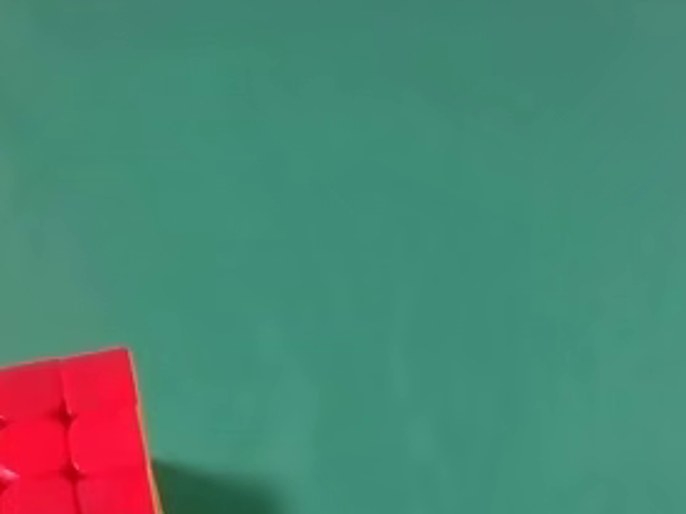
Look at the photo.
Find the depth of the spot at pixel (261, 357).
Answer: ~47.6 cm.
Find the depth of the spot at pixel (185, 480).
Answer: ~44.3 cm.
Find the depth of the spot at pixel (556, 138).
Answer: ~54.7 cm.
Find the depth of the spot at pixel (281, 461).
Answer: ~44.8 cm.
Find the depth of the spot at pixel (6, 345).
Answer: ~47.7 cm.
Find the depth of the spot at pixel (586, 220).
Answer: ~52.0 cm.
